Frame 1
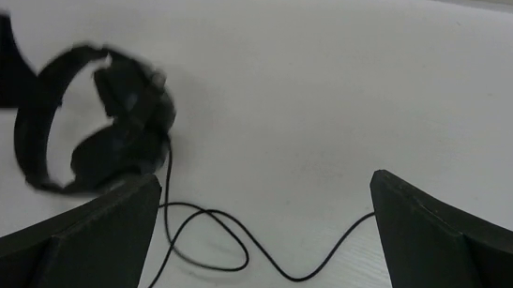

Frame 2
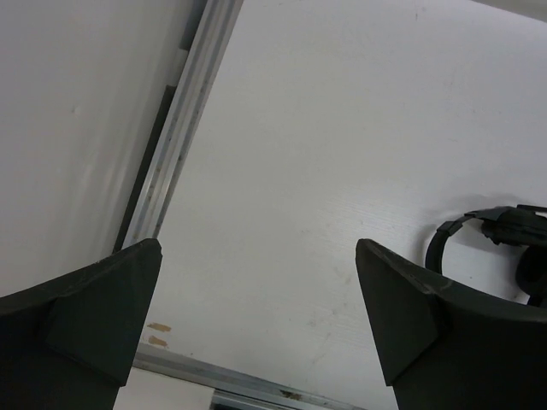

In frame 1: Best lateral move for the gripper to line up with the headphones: left.
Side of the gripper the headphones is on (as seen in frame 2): right
